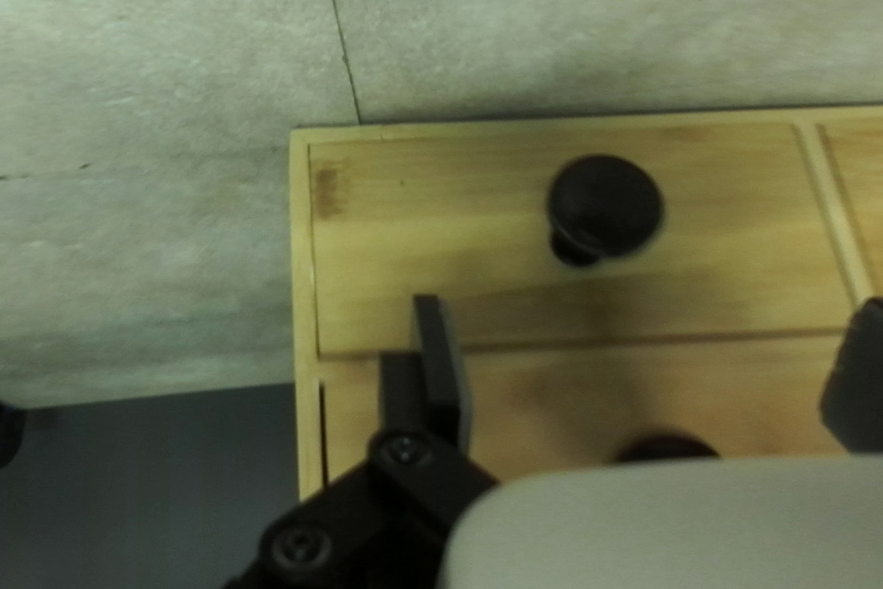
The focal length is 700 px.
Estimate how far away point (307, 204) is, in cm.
20.6
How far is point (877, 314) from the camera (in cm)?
13.7
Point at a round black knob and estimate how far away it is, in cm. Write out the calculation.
Location: (604, 206)
Endpoints: (588, 155), (615, 258)
Apparent size = sqrt((615 - 588)^2 + (258 - 155)^2) = 106 px
Real size ≈ 2.9 cm
Distance from the camera = focal length * real size / apparent size = 700 * 2.9 / 106 = 19.2 cm
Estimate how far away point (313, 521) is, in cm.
9.9
